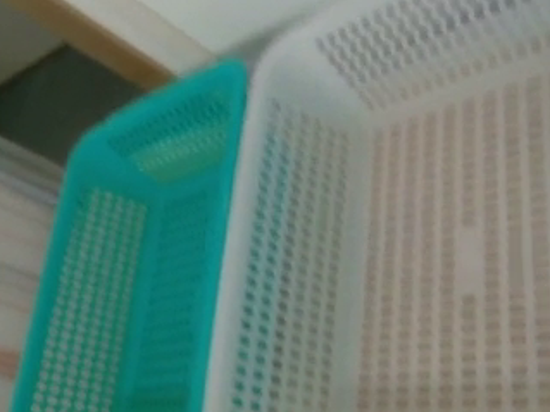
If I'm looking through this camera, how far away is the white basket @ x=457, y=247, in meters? Roughly 0.474 m.
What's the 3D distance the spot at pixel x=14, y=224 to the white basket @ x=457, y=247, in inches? Roughly 24.3 in.
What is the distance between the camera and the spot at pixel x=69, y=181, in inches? Roughly 27.6 in.
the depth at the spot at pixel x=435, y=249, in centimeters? Roughly 48.5 cm.
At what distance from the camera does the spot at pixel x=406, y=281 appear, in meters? Roughly 0.492 m.
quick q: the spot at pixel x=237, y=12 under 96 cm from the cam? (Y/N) Y.
